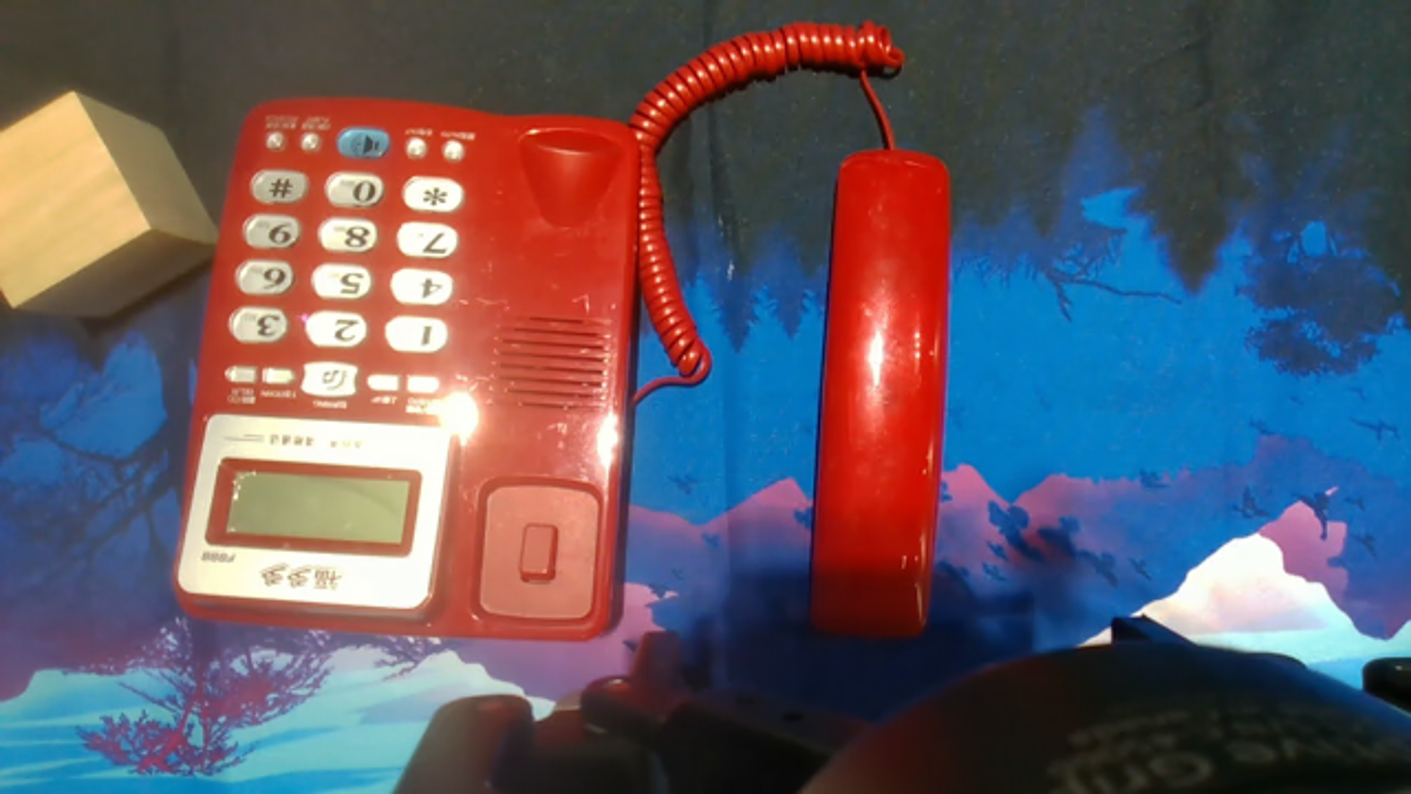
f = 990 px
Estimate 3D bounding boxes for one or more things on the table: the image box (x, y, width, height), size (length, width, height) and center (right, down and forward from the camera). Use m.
red telephone handset: [633, 24, 317, 611]; [0.246, 0.123, 0.033]; [0.036, -0.028, 0.409] m

